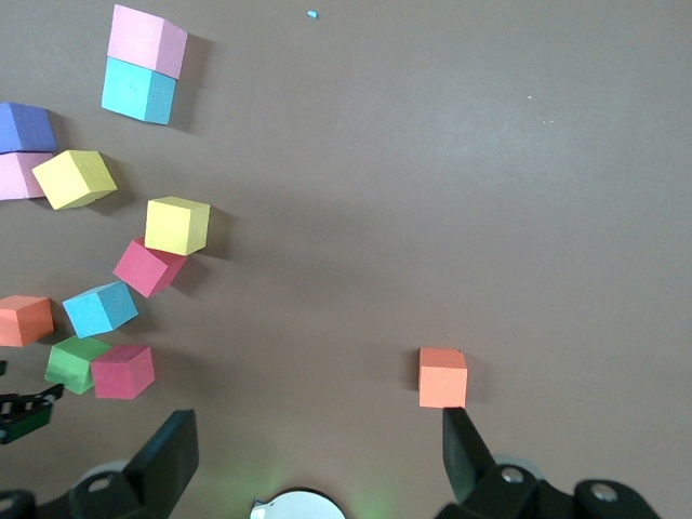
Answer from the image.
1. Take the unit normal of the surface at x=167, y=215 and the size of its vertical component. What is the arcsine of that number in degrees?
about 89°
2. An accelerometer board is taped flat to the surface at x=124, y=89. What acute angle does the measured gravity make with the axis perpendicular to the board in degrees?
about 2°
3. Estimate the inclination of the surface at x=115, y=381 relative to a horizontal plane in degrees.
about 2°
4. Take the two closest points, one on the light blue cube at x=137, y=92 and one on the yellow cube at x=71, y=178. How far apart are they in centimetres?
about 7.3 cm
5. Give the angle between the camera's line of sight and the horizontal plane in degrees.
about 75°
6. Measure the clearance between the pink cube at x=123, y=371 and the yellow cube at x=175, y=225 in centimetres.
about 17.5 cm
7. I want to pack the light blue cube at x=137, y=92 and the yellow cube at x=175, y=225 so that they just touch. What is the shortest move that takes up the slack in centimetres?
about 9.6 cm
